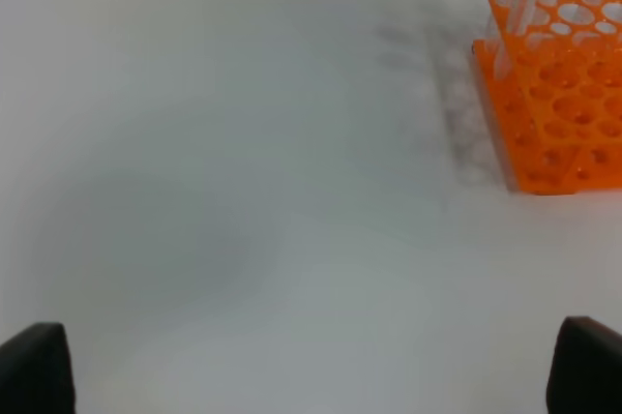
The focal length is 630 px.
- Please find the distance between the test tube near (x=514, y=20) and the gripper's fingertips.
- Around 376 mm.
